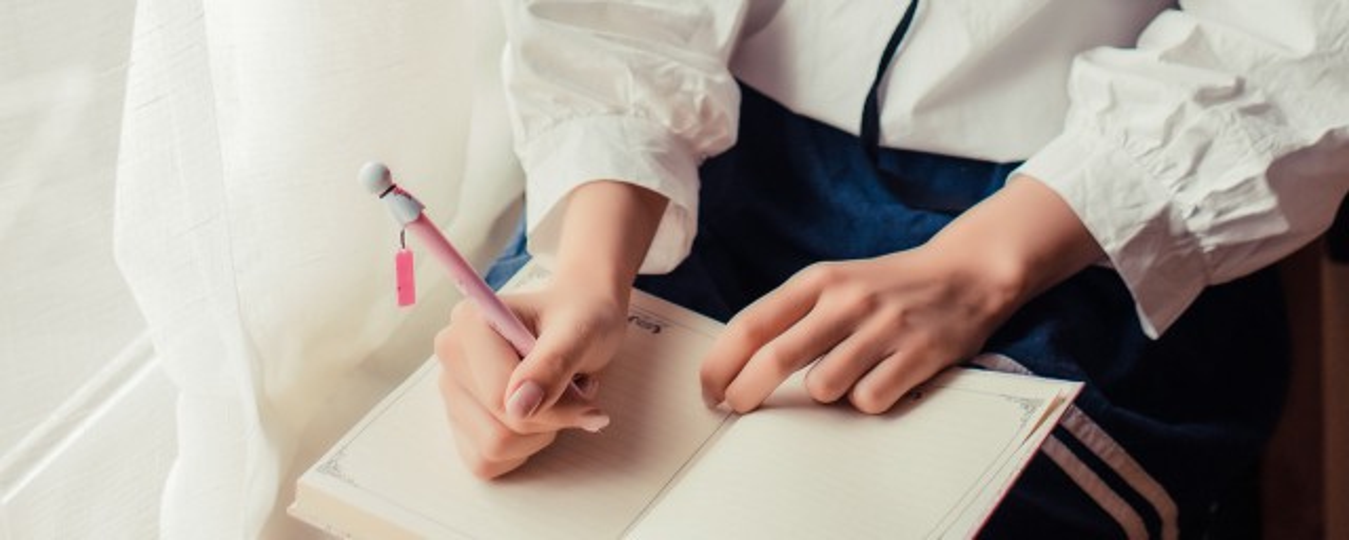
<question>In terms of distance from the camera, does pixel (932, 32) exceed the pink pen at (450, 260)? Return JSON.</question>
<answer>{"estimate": true}</answer>
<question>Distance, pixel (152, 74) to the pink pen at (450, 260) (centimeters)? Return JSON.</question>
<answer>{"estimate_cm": 15}</answer>
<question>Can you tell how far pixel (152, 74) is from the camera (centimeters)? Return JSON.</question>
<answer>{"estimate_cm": 99}</answer>
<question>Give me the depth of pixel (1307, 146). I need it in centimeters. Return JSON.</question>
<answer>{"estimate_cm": 111}</answer>
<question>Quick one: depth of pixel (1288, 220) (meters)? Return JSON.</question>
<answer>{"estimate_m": 1.13}</answer>
